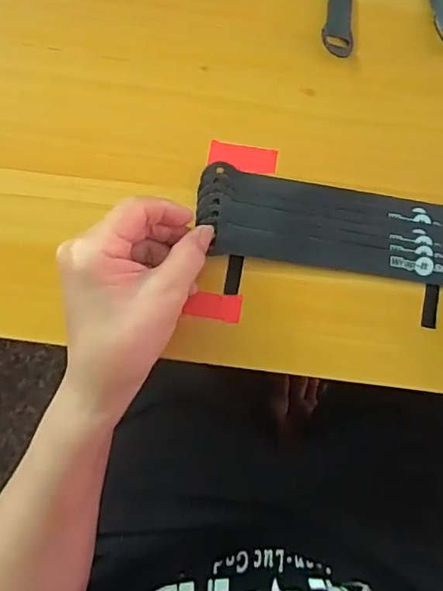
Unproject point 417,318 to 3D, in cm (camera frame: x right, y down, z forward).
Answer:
(13.7, 1.3, 35.7)

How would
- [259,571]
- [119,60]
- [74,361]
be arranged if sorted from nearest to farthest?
[74,361] → [119,60] → [259,571]

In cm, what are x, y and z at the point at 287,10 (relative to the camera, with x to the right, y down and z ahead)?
(4.8, -21.0, 33.1)

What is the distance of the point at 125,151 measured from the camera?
0.369 meters

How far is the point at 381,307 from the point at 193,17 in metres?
0.253

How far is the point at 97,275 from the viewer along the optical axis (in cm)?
29.7

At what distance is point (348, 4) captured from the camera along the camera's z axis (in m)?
0.326

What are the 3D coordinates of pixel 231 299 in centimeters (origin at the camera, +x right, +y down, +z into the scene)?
(0.8, -0.3, 36.4)

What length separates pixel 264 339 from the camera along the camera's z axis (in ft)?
1.206

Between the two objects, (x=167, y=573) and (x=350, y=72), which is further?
(x=167, y=573)

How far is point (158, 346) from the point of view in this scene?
321 millimetres

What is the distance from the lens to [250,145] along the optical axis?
0.351 metres

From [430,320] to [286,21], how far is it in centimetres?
23.9

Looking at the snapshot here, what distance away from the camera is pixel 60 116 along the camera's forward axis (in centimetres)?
36.4

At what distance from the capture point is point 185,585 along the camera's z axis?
43.8cm

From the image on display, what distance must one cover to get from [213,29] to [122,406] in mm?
257

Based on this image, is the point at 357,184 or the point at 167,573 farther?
the point at 167,573

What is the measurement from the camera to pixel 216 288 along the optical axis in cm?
36.3

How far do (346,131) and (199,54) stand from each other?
12.5 cm

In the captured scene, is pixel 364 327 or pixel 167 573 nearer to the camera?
pixel 364 327

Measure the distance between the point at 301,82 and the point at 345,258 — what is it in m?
0.130

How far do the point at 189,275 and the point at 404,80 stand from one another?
0.675ft

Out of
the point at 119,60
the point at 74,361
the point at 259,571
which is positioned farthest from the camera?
the point at 259,571
